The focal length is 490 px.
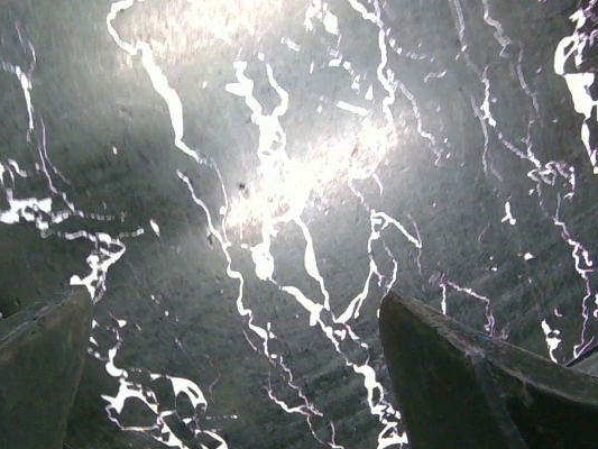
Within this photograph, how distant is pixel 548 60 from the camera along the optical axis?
0.305m

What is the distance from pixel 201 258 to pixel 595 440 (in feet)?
0.717

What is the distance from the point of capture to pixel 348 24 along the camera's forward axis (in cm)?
26.0

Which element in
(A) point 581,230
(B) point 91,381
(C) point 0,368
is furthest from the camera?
(A) point 581,230

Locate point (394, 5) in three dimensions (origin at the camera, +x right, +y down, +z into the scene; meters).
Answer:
(0.049, -0.116, 0.266)

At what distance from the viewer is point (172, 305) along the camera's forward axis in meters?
0.262

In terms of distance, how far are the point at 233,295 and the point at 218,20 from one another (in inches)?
5.71

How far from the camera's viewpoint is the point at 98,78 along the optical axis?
224 millimetres

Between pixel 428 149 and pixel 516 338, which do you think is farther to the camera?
pixel 516 338

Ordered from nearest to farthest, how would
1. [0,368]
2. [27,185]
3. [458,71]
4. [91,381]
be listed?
1. [0,368]
2. [27,185]
3. [91,381]
4. [458,71]

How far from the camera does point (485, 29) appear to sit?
0.939ft

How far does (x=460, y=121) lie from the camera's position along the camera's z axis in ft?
0.967

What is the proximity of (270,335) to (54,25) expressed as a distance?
19.8 cm

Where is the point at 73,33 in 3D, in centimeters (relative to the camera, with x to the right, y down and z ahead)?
(-10.5, -8.9, 21.7)

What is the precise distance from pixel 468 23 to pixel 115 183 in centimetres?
21.1

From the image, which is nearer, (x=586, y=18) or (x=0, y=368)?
(x=0, y=368)

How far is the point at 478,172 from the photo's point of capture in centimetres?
30.7

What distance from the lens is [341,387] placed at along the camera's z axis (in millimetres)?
311

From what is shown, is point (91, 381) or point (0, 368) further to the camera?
point (91, 381)

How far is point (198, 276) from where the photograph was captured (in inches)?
10.36

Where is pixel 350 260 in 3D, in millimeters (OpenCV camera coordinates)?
(29, 22, 292)

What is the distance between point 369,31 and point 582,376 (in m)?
0.218

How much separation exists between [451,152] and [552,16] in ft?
0.314
